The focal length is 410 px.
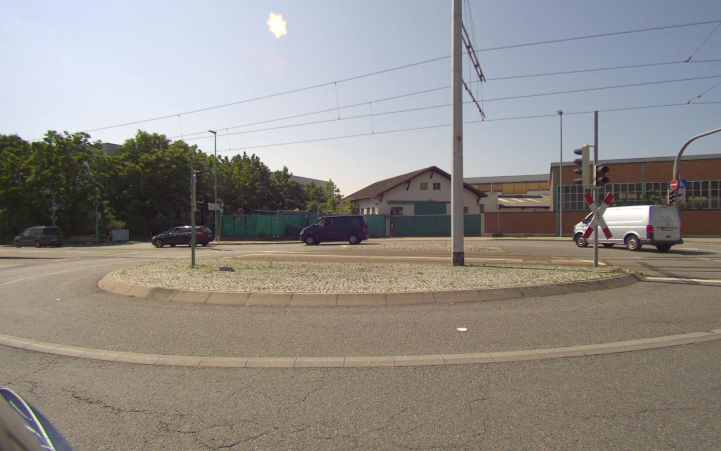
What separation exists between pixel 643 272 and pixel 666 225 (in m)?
8.60

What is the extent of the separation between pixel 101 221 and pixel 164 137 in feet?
36.5

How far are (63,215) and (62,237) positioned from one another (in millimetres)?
7633

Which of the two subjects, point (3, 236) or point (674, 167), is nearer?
point (674, 167)

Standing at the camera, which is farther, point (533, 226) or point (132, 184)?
point (132, 184)

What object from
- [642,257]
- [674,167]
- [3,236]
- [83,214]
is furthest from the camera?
[3,236]

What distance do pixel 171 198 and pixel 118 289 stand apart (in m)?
45.4

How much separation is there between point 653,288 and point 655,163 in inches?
1131

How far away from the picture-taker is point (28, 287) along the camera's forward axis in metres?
9.62

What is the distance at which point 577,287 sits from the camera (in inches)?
291

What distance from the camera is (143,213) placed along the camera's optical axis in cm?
4590

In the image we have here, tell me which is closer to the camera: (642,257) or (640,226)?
(642,257)

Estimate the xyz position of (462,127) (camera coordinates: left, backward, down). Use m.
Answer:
(-2.94, -11.84, -2.75)

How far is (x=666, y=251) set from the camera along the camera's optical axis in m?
16.8

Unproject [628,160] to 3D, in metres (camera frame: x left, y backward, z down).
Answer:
(-20.22, -30.84, -4.75)

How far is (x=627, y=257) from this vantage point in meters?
15.1

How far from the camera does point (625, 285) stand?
8065mm

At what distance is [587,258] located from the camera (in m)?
14.9

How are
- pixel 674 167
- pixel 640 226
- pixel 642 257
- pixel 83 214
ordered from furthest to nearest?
pixel 83 214 → pixel 674 167 → pixel 640 226 → pixel 642 257

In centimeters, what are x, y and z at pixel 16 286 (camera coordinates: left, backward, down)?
(828, -999, 141)

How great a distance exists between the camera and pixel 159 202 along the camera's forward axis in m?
44.3

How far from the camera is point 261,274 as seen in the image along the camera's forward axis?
9.74 m

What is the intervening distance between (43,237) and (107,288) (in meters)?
33.0
